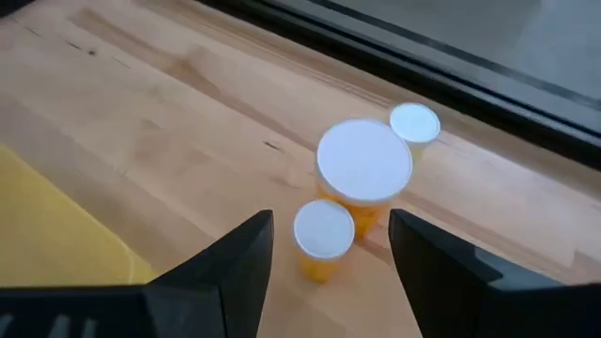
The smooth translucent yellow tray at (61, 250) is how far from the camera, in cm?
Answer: 18.5
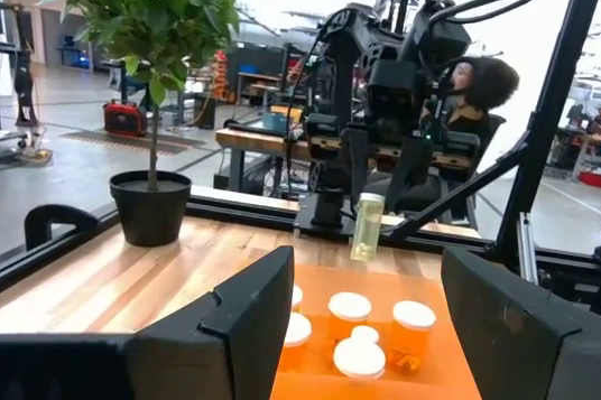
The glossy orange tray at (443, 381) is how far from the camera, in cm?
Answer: 39.1
